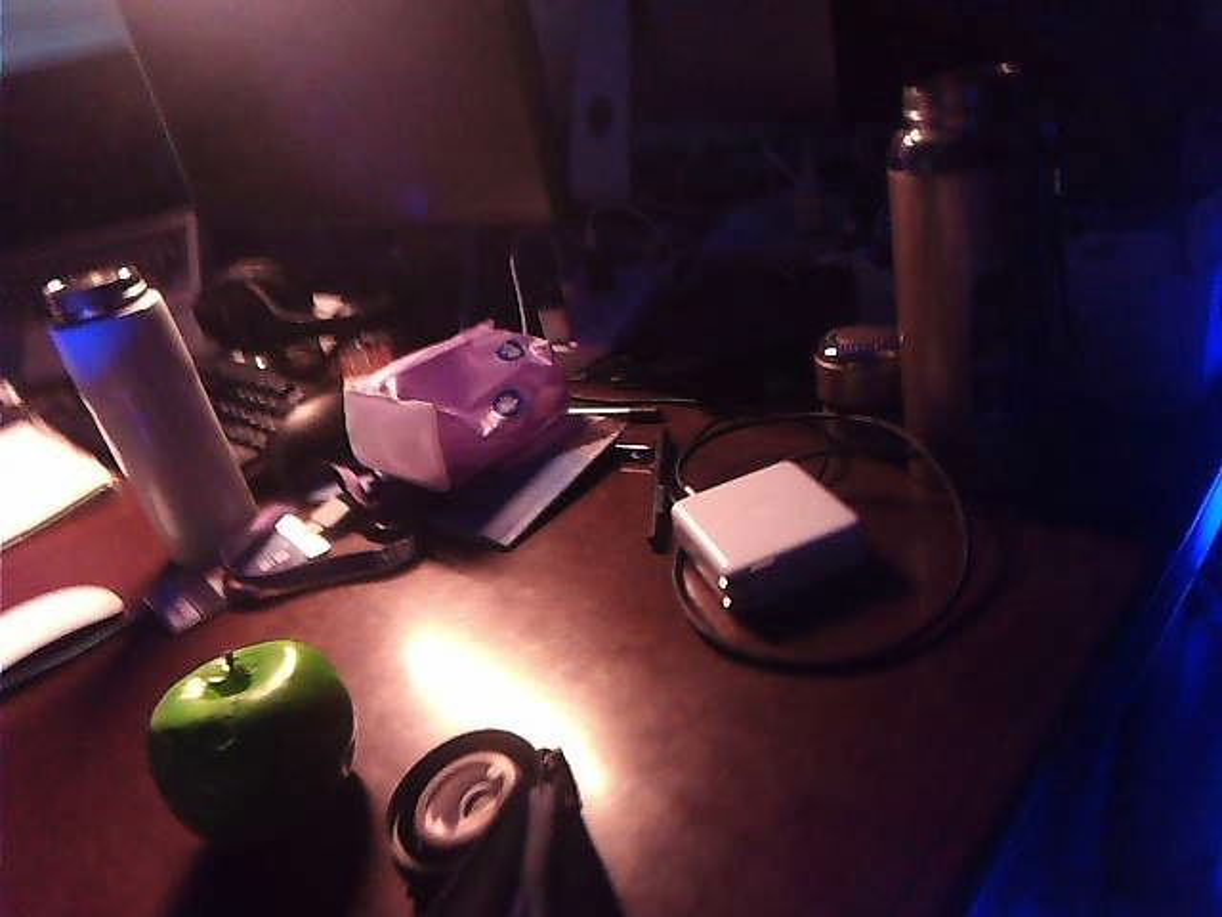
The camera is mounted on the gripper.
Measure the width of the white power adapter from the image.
approx. 84 millimeters
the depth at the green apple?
approx. 341 millimeters
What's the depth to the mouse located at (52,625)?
approx. 540 millimeters
